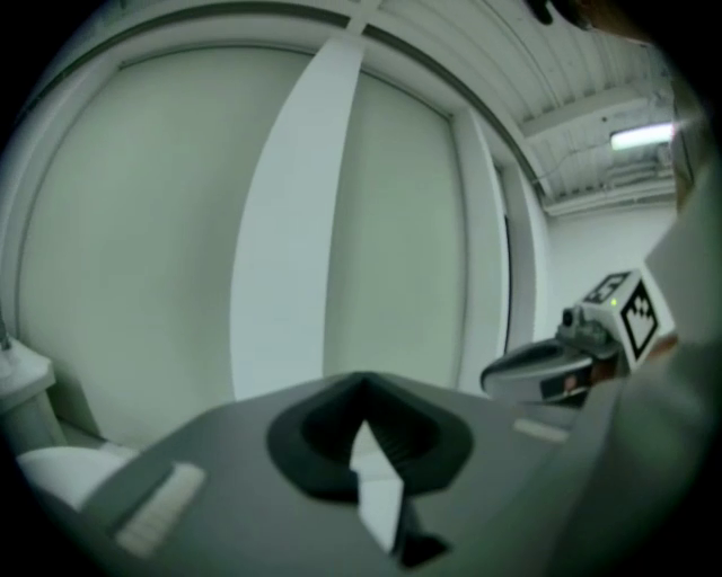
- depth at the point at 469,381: 76.6 cm
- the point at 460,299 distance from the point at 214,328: 103.2 cm
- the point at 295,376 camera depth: 34.1 cm
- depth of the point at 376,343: 61.2 cm
